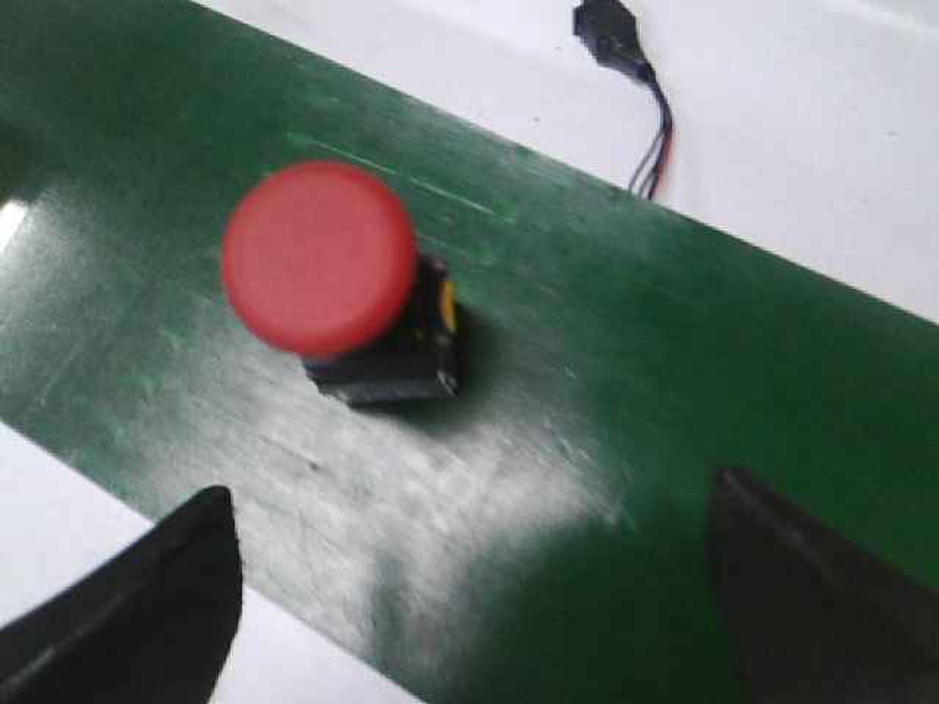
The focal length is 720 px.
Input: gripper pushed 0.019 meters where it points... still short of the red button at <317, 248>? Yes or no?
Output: yes
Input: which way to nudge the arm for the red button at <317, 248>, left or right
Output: left
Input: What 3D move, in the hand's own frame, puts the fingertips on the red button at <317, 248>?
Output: 0.030 meters to the left, 0.039 meters up, 0.035 meters forward
